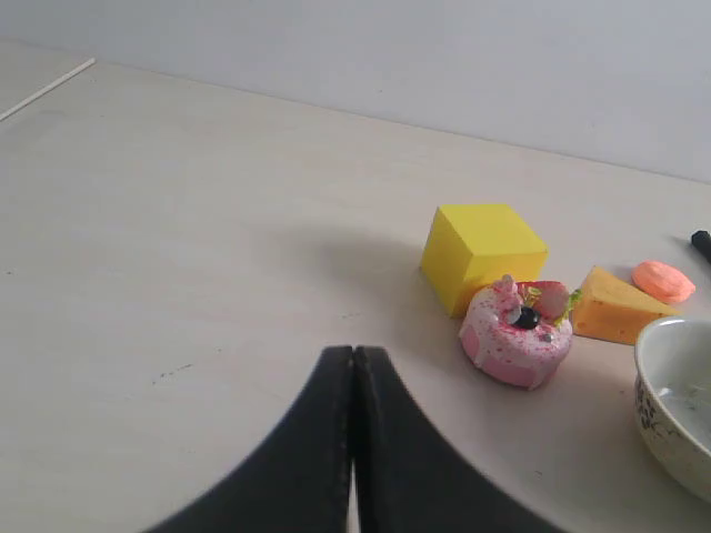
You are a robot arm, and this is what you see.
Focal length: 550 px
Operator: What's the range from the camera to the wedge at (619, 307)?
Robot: 38.6 cm
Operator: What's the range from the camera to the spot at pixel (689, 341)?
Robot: 35.1 cm
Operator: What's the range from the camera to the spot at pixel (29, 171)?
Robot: 46.9 cm
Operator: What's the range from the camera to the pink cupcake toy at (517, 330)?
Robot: 33.0 cm
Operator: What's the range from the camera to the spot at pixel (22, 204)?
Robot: 43.2 cm
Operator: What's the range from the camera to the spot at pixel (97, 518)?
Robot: 25.2 cm
